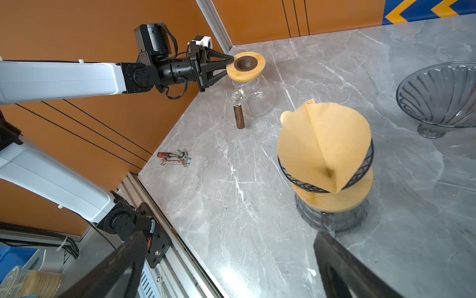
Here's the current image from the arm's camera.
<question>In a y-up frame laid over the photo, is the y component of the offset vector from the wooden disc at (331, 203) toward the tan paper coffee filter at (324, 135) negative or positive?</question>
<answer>positive</answer>
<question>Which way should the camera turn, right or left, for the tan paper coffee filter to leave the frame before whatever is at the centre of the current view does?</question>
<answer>left</answer>
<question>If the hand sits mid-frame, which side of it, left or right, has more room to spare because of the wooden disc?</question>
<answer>left</answer>
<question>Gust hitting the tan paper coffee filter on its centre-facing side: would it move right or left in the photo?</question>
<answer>right</answer>
